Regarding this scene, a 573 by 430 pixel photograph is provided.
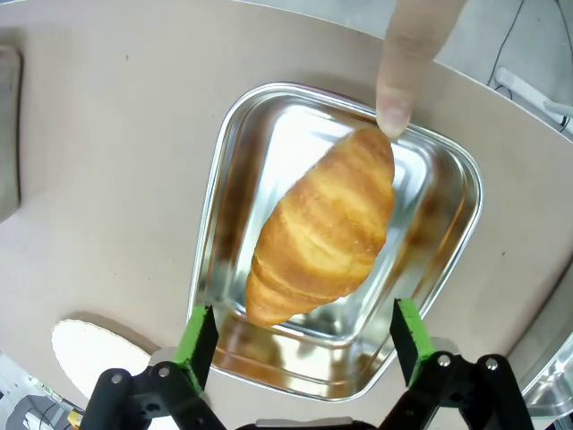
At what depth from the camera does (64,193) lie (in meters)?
0.233

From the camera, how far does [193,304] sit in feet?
0.591

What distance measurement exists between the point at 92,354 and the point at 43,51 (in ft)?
1.051

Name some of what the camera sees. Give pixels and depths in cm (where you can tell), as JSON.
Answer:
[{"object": "container", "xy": [228, 188]}, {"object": "bread", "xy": [322, 228], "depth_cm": 16.1}]

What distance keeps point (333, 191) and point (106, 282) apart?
22.9 cm

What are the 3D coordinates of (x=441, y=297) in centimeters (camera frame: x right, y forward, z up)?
(11.6, 21.9, -5.7)

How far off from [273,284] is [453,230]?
0.104m

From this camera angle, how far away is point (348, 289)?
0.180 meters

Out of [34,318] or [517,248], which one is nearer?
[517,248]

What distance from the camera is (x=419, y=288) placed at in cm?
17.2

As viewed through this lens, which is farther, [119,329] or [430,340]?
[119,329]

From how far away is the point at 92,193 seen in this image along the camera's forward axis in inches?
9.00

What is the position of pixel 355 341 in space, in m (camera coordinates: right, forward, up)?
(0.052, 0.228, -0.090)

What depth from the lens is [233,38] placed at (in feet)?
0.554

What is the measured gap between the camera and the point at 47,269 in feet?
0.906

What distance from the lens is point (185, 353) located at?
10.3 centimetres

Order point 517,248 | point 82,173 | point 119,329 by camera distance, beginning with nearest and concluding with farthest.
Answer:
point 517,248 < point 82,173 < point 119,329

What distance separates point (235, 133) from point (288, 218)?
0.051 meters
